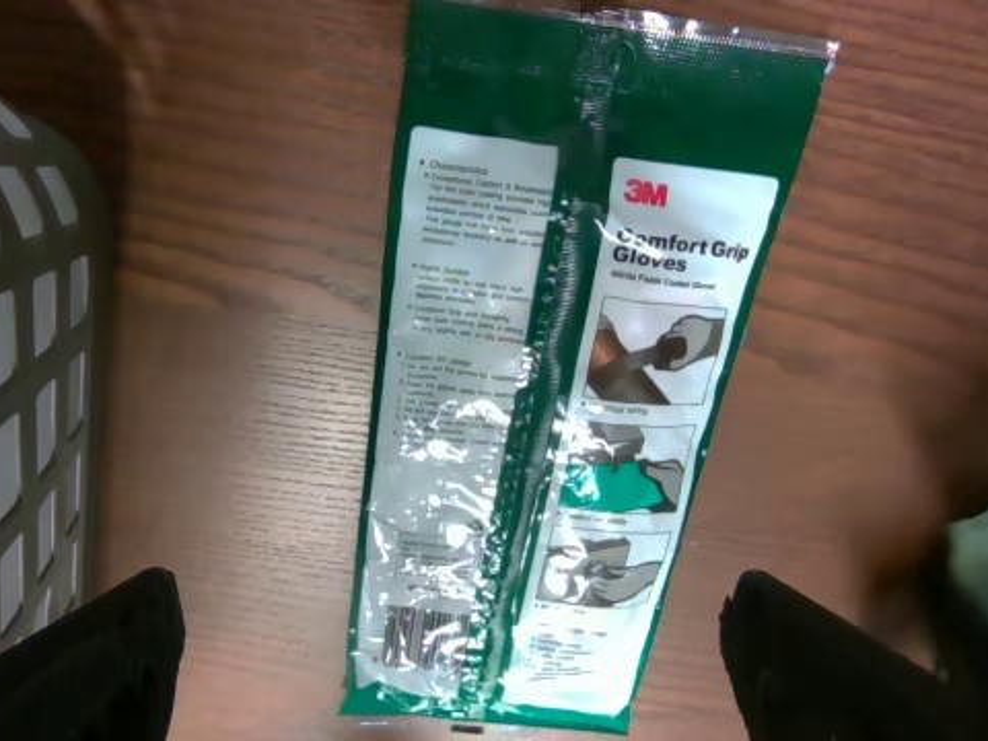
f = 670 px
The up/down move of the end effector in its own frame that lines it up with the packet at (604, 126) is 47 millimetres up.
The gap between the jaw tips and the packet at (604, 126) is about 183 millimetres.
